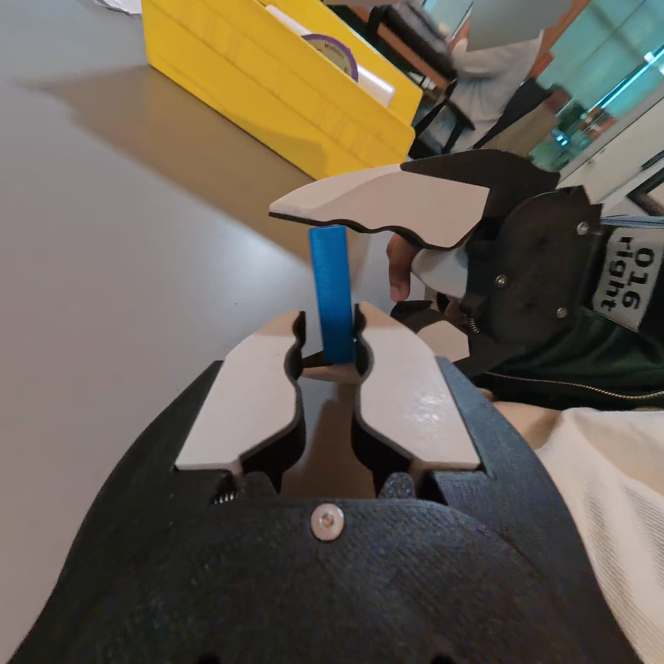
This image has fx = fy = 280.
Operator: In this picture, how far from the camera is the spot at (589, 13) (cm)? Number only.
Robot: 372.3
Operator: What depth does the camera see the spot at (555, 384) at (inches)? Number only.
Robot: 12.0
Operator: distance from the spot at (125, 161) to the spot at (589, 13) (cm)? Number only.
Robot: 650.7
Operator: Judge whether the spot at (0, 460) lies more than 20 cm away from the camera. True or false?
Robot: false
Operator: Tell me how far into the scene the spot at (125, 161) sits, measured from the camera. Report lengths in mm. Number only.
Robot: 212
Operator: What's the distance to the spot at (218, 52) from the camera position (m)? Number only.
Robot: 0.263
